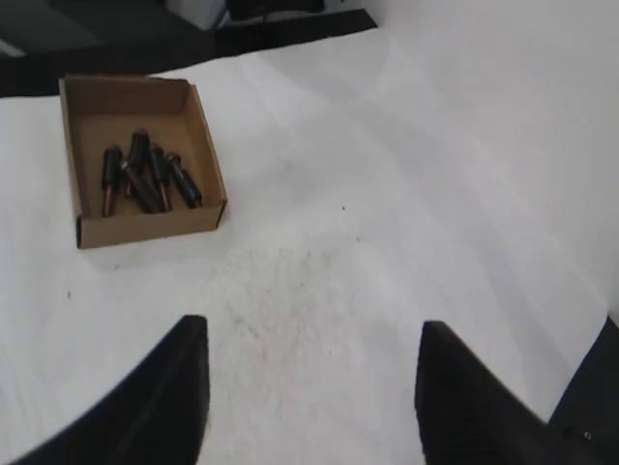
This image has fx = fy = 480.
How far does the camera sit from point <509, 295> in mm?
558 millimetres
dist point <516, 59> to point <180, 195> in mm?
434 millimetres
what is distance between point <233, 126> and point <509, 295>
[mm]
377 millimetres
